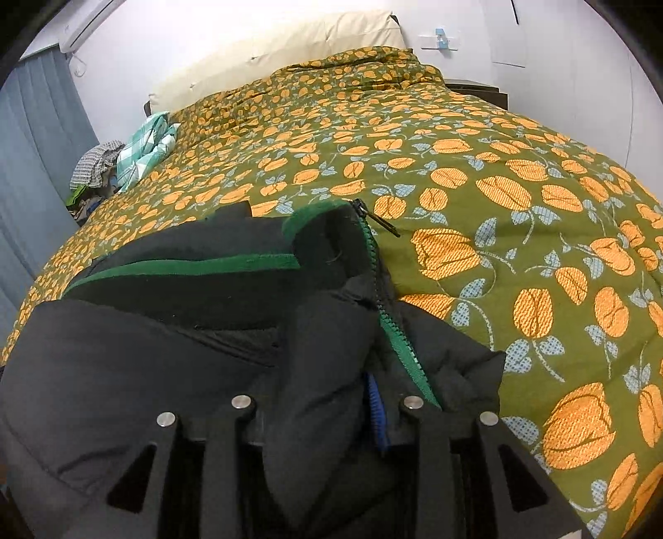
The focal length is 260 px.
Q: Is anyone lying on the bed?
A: No, nobody is.
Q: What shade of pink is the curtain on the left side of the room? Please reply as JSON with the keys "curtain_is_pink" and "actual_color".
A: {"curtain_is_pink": false, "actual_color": "grayish blue"}
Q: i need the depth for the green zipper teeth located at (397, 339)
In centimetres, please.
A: 10.5 cm
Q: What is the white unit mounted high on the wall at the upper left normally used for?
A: It is an air conditioner, normally used to cool the room.
